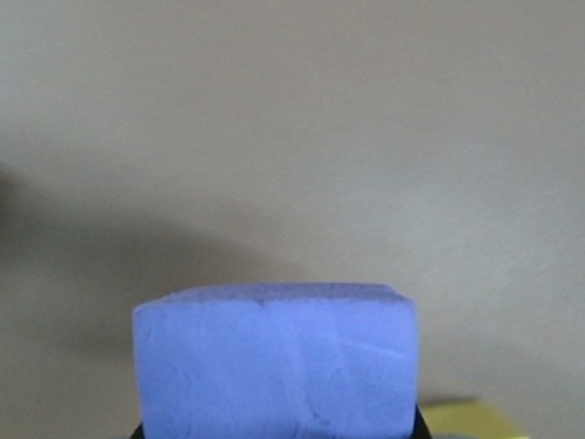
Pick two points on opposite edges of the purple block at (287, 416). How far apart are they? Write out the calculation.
Physical size ≈ 5.3 cm
Edges: (143, 416), (413, 416)
Apparent size = 413 - 143 = 270 px
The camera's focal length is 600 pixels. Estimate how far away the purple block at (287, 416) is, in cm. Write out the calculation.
Depth = focal length × physical size / apparent size = 600 × 5.3 / 270 = 11.8 cm
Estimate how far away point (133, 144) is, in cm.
29.9
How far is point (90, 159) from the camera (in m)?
0.297
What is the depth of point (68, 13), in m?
0.300
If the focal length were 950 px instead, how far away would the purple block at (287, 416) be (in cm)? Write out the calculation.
Depth = focal length × physical size / apparent size = 950 × 5.3 / 270 = 18.6 cm
